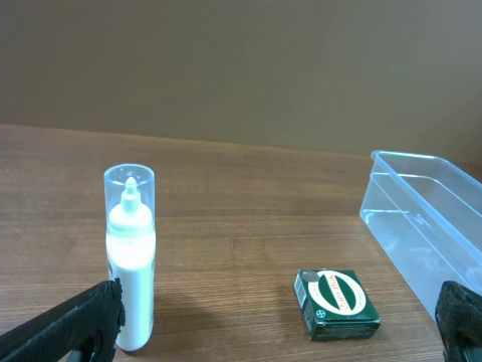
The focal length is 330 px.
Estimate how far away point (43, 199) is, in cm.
37.9
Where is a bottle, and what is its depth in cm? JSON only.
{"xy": [131, 240], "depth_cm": 19.9}
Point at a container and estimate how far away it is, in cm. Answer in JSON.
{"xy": [445, 239], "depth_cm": 32.5}
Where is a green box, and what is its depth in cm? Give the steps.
Position in the image: (337, 310)
Edges: (299, 305), (370, 302)
Apparent size = √((370 - 299)² + (305 - 302)²) = 71 px
Physical size ≈ 6.7 cm
Depth = focal length · physical size / apparent size = 330 · 6.7 / 71 = 31.1 cm
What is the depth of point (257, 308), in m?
0.306
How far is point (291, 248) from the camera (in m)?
0.392
